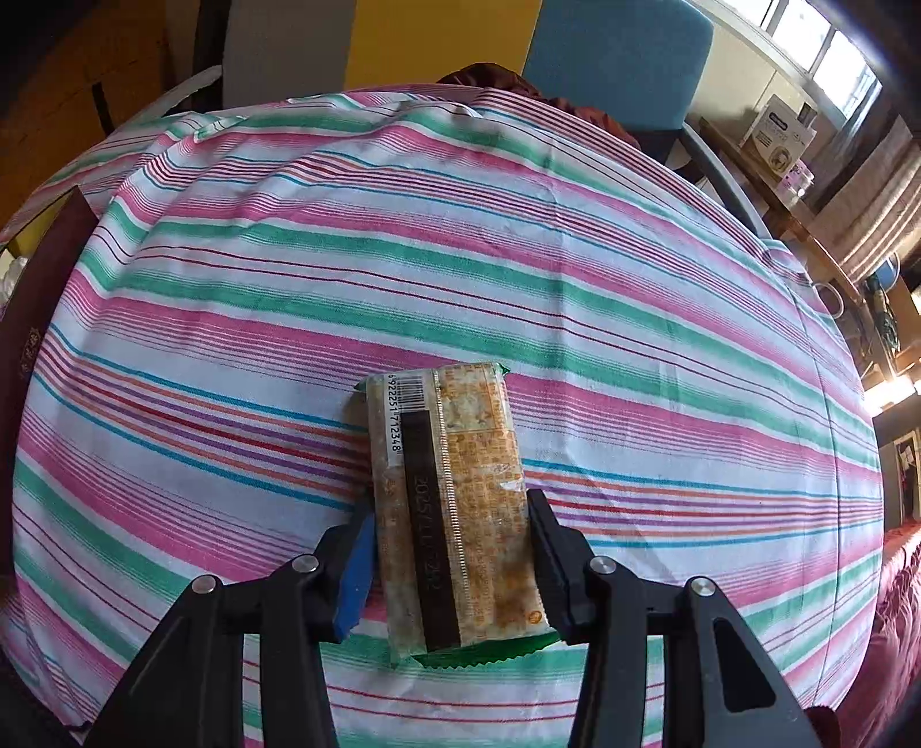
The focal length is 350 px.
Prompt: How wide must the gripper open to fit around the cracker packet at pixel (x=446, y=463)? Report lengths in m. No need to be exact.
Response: approx. 0.05m

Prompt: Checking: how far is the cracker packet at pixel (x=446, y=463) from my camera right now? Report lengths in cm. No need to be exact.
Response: approx. 11cm

